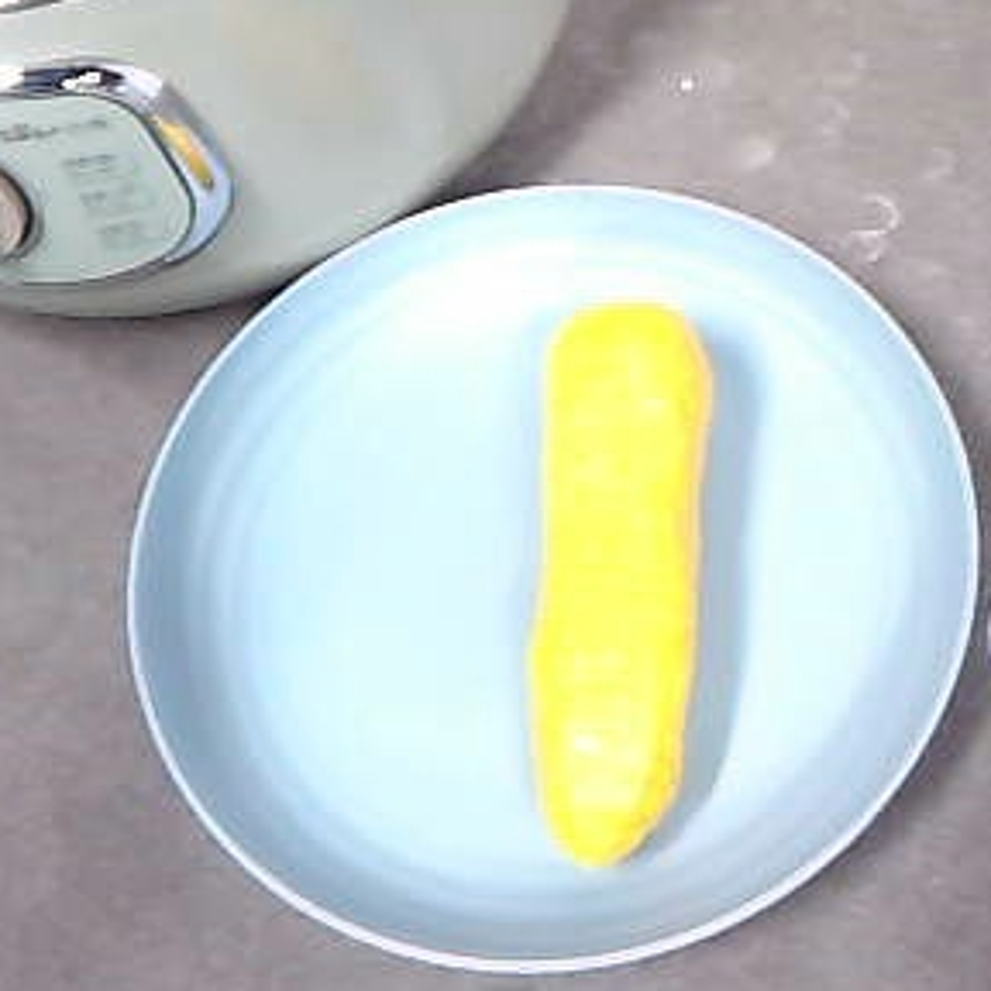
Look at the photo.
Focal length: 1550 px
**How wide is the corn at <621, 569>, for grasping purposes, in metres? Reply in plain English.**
Edge to edge, the corn at <621, 569> spans 0.034 m.

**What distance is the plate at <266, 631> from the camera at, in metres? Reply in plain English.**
The distance between the lens and the plate at <266, 631> is 0.378 m.

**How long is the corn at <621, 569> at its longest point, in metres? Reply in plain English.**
Tip to tip, the corn at <621, 569> measures about 0.128 m.

